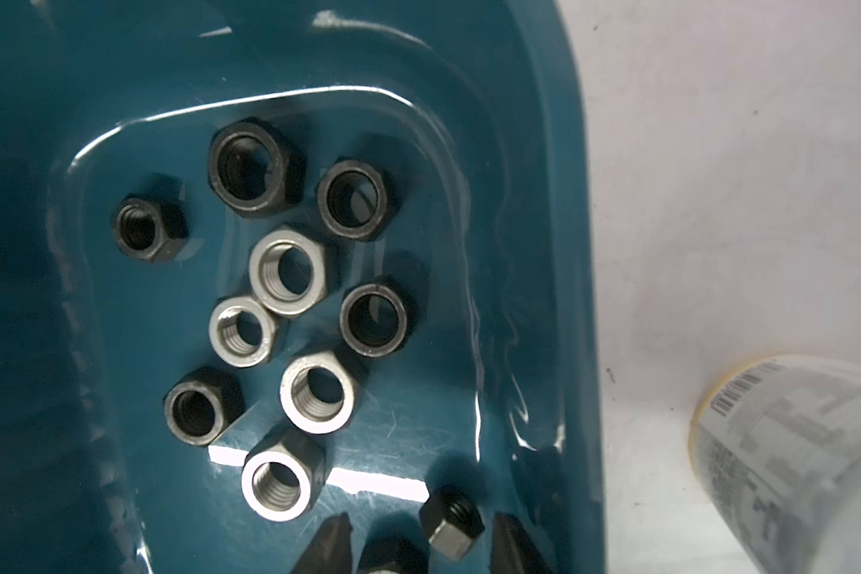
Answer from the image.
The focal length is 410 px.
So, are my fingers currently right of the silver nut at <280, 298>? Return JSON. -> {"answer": true}
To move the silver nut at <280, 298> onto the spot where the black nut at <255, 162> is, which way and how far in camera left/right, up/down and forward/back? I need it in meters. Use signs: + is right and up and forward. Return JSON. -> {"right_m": -0.006, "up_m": 0.037, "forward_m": -0.003}
